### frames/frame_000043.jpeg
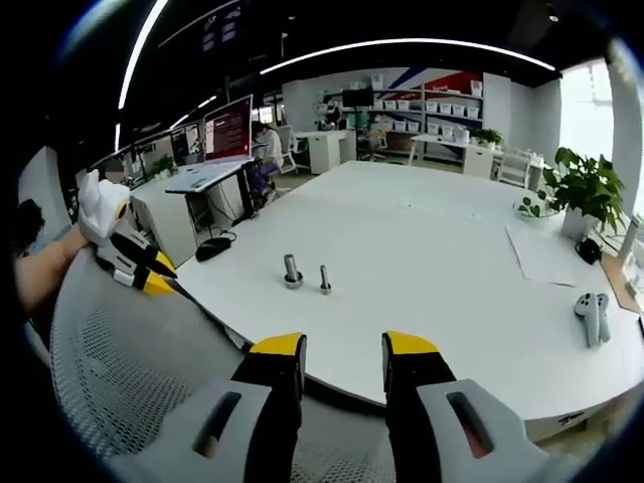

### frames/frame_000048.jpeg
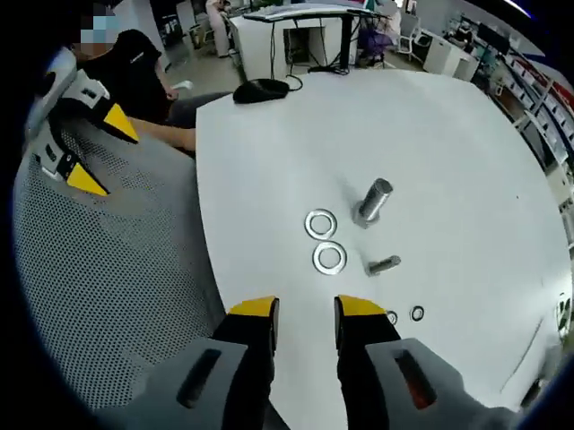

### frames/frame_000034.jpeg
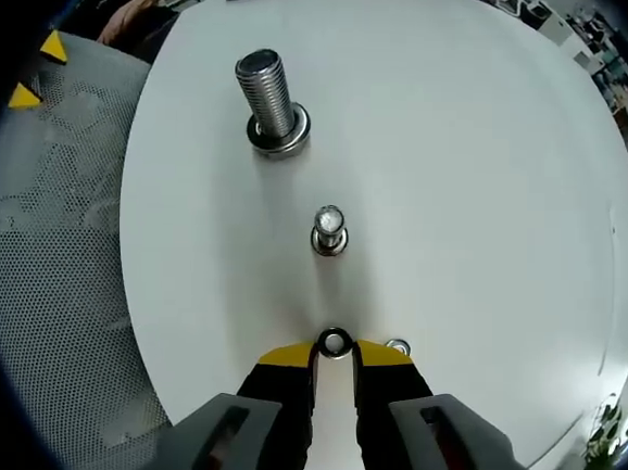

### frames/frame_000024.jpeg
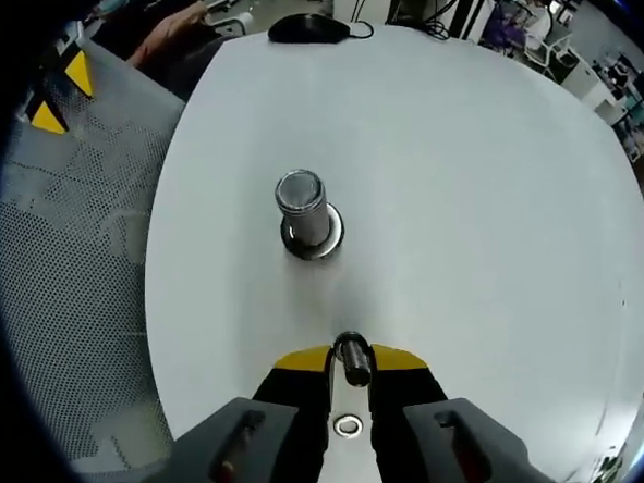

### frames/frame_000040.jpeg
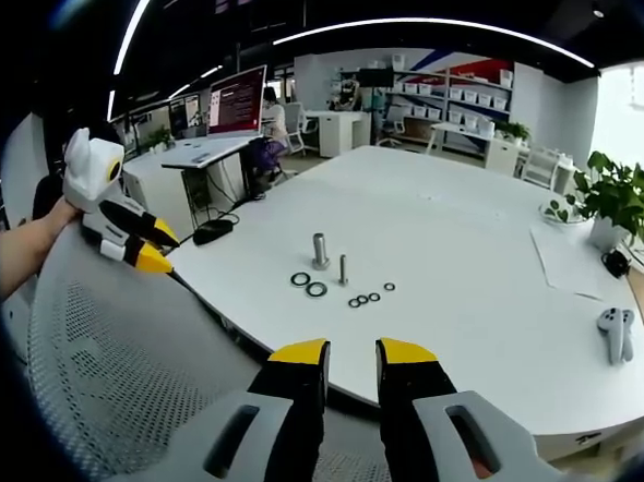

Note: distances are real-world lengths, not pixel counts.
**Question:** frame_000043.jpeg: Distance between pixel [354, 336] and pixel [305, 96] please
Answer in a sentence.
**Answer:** My estimate is 655.3cm.

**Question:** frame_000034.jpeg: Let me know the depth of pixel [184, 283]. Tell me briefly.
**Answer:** 13.2cm or so.

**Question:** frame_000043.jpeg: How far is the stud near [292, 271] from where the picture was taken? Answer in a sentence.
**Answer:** I'd say 38.3cm.

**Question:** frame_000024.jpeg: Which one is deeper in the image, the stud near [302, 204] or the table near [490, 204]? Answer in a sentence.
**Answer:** My answer is the table.

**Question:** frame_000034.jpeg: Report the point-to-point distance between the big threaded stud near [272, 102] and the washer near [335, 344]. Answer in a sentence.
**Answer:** It's about 13.0cm.

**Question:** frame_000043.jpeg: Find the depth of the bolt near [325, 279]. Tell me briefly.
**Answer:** 37.5cm.

